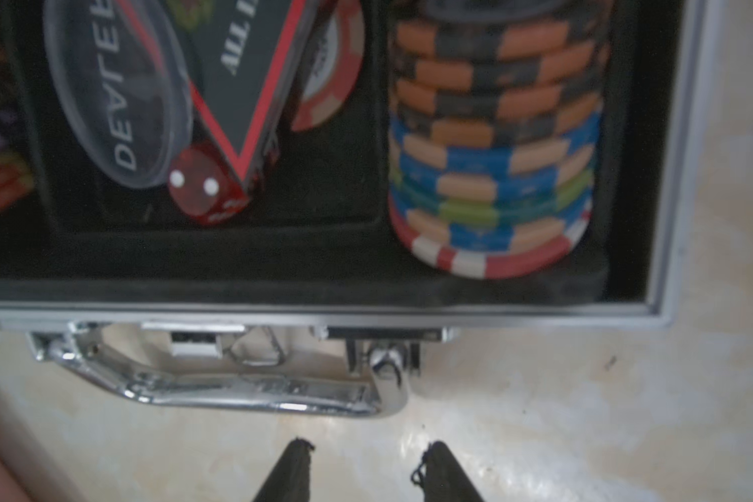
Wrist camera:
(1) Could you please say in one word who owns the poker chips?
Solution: Unknown
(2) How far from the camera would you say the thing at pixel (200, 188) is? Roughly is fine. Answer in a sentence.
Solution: The photo places the thing at pixel (200, 188) at a depth of 9 cm.
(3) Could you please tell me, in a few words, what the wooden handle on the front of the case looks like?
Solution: It's shiny silver metal, not wooden.
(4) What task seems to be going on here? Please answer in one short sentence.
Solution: The gripper seems to be positioned near the handle of an open poker set case, perhaps to grasp it or handle the case.
